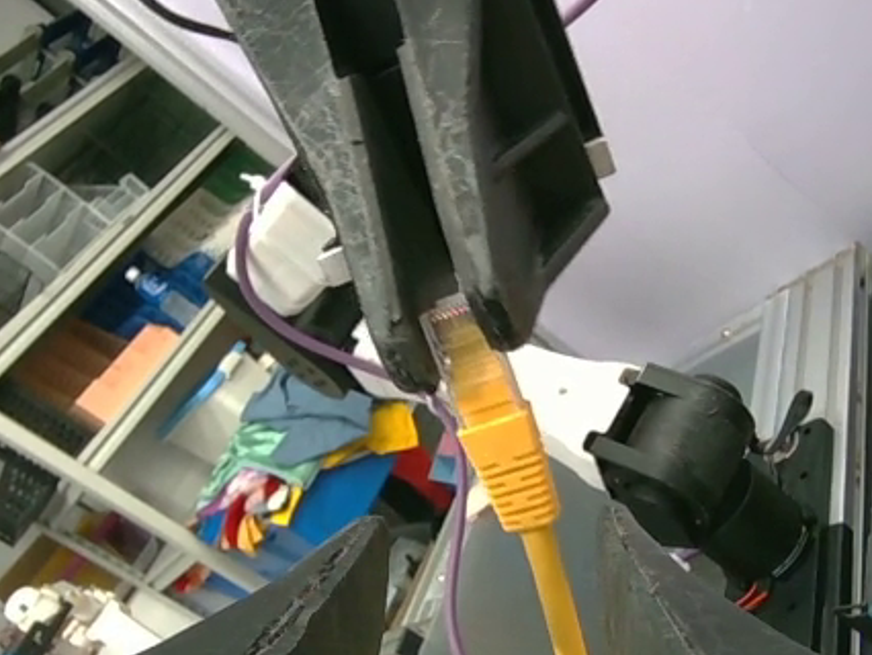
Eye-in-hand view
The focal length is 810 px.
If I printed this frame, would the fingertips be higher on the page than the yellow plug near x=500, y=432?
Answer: no
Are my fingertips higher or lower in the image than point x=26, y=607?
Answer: higher
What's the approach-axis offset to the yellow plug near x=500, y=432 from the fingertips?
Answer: approx. 0.8 centimeters
